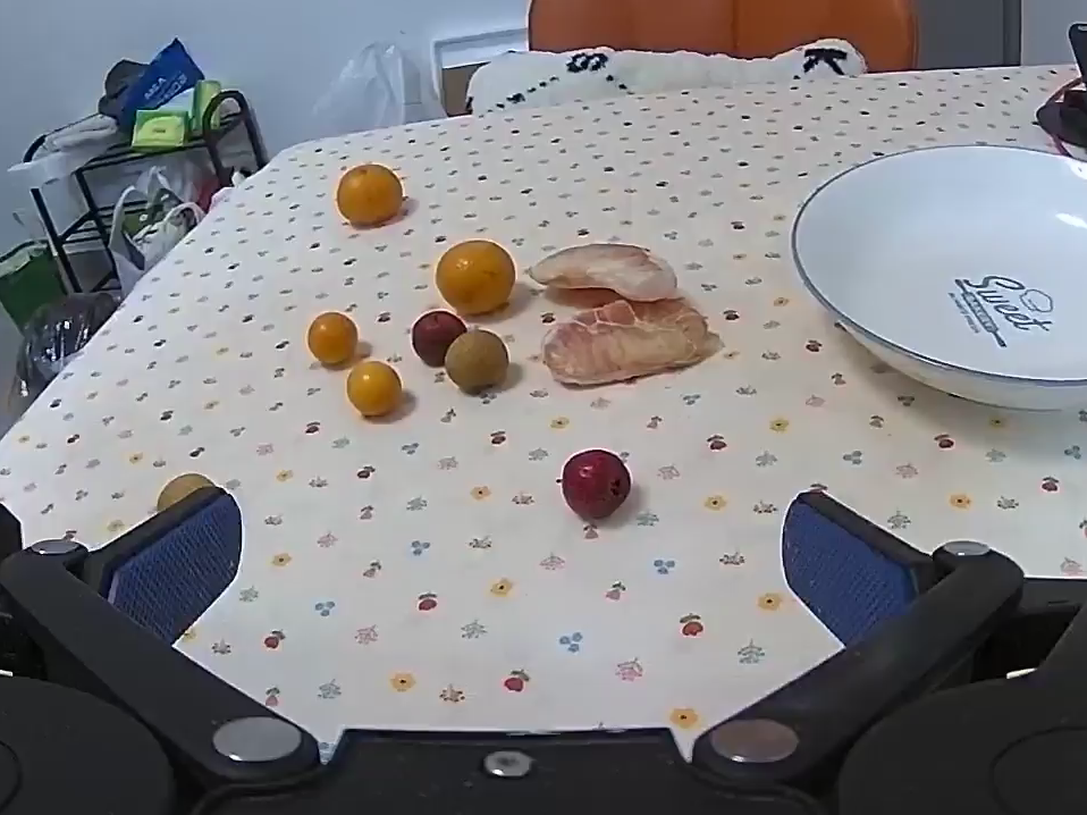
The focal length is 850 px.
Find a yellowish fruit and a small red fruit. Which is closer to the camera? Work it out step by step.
Yellowish fruit: pixel (473, 274), depth ≈ 41.4 cm
Small red fruit: pixel (593, 484), depth ≈ 28.7 cm
Comparison: 28.7 < 41.4
Closer: small red fruit
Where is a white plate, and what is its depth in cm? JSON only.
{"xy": [1022, 278], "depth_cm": 35.2}
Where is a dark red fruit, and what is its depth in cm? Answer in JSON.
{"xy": [436, 329], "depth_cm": 39.4}
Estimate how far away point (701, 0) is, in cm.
95.4
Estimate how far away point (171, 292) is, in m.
0.52
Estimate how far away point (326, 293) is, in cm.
48.2
